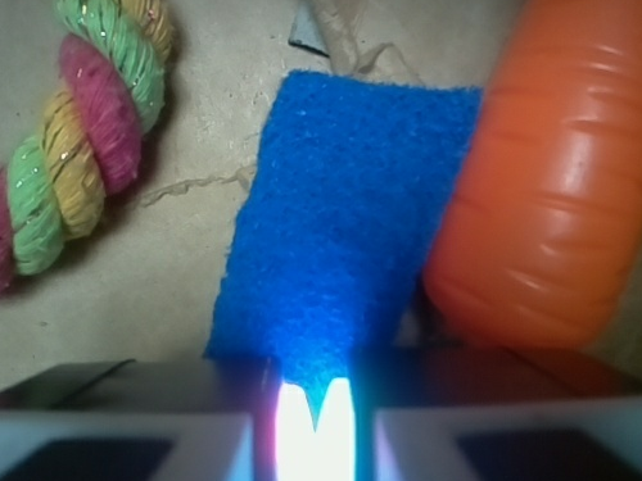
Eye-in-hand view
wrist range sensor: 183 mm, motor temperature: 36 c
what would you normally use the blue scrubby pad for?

it's for scrubbing and cleaning things like dishes.

Which lies at the greater depth: the surface at <48, 327> or the orange toy carrot at <575, 153>? Use a full sentence.

Looking at the surface at <48, 327> and the orange toy carrot at <575, 153>, the one further back is the surface at <48, 327>.

Please give distance of the surface at <466, 243> from the orange toy carrot at <575, 153>. No need to be exact. Use a full sentence.

The surface at <466, 243> and the orange toy carrot at <575, 153> are 0.02 m apart.

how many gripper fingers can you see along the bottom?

two

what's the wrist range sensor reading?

183 mm

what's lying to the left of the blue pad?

a twisted rope in pink, green and yellow is to the left of it.

